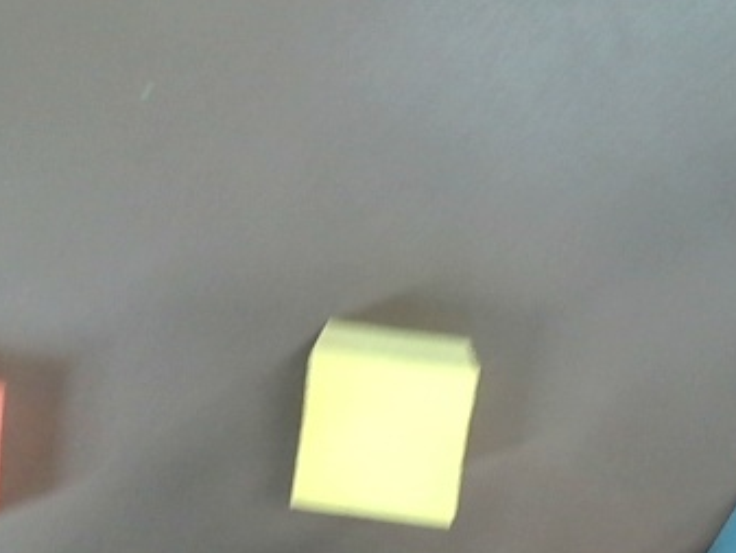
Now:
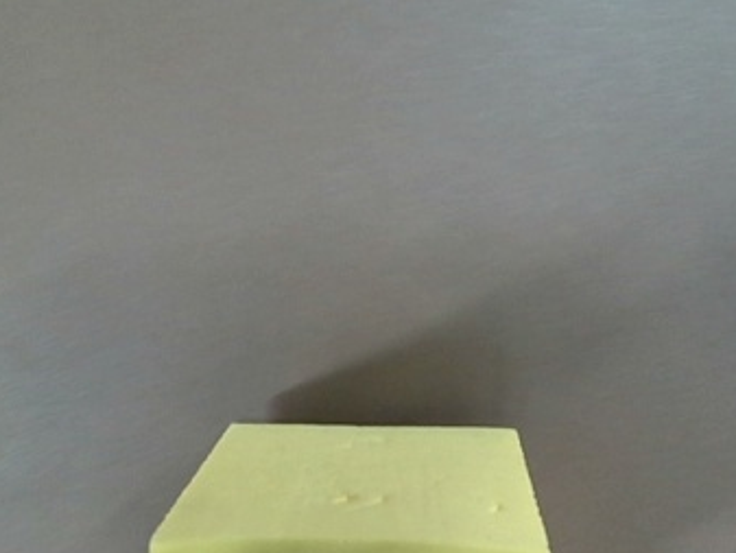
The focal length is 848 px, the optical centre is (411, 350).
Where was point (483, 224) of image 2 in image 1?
[405, 227]
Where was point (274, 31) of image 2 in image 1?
[303, 120]
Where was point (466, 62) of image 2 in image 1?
[400, 143]
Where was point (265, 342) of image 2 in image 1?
[286, 282]
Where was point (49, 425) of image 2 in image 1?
[164, 320]
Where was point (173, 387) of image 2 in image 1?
[235, 304]
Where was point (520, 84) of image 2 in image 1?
[428, 156]
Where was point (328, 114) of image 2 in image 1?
[328, 165]
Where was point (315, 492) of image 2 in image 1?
[316, 347]
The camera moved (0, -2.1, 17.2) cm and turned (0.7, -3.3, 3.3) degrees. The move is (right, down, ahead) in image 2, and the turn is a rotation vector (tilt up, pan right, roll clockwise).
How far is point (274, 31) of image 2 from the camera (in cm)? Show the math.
In image 1: (303, 120)
Lens distortion: small
Without the rotation = (303, 120) rotated by (-0.7, 3.3, -3.3) degrees = (340, 138)
Shift in y = 138 - 31 = 107 px
Pixels from centre = 138 - 350 = -212 px
Depth = (focal length * move down - pixels from centre * move ahead) / shift = (848 * (-2.1) - (-212) * 17.2) / 107 = (-1780.8 - (-3646.4)) / 107 = 1865.6 / 107 = 17.4 cm
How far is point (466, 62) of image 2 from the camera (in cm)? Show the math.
In image 1: (400, 143)
Lens distortion: small
Without the rotation = (400, 143) rotated by (-0.7, 3.3, -3.3) degrees = (437, 153)
Shift in y = 153 - 62 = 91 px
Pixels from centre = 153 - 350 = -197 px
Depth = (focal length * move down - pixels from centre * move ahead) / shift = (848 * (-2.1) - (-197) * 17.2) / 91 = (-1780.8 - (-3388.4)) / 91 = 1607.6 / 91 = 17.7 cm
